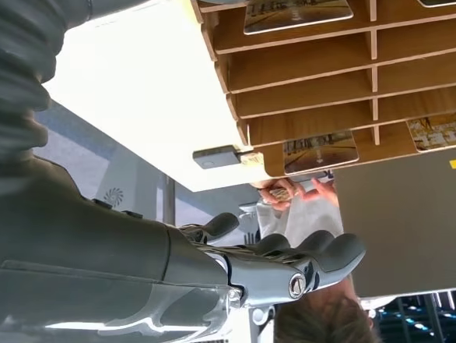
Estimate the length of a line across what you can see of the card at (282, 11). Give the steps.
Actual span ~ 5.1 cm
Endpoints: (245, 18), (346, 2)
Span in the image = sqrt((346 - 245)**2 + (18 - 2)**2) = 102 px
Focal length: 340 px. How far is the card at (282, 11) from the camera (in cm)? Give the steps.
Depth = focal length * actual span / span in the image = 340 * 5.1 / 102 = 17.0 cm
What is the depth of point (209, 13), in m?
0.20
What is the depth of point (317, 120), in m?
0.25
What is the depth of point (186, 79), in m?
0.36
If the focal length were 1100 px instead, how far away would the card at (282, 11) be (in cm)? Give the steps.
Depth = focal length * actual span / span in the image = 1100 * 5.1 / 102 = 55.0 cm
